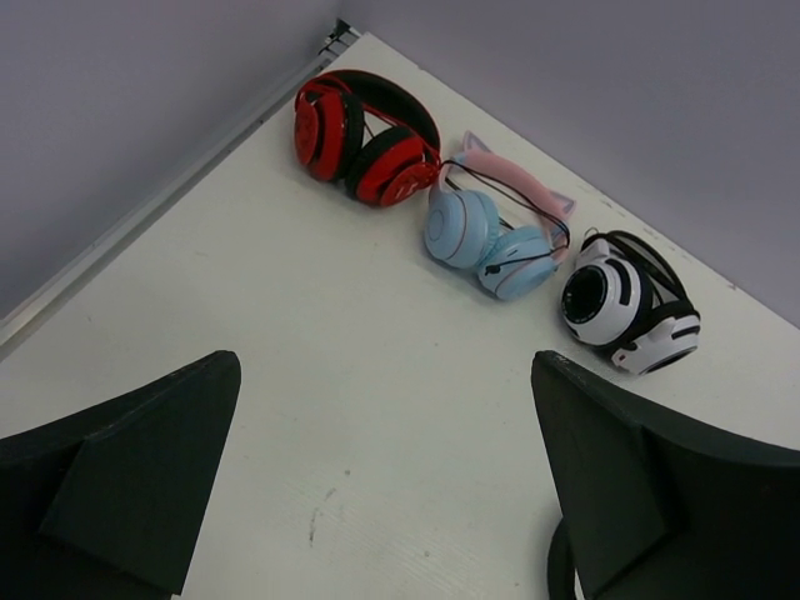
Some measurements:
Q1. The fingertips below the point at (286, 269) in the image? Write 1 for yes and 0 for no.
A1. 1

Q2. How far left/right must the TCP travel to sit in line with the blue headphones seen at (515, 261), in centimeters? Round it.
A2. Right by 11 cm

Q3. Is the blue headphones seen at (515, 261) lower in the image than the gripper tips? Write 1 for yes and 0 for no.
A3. 0

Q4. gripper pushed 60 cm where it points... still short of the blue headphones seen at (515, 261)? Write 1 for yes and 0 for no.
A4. 0

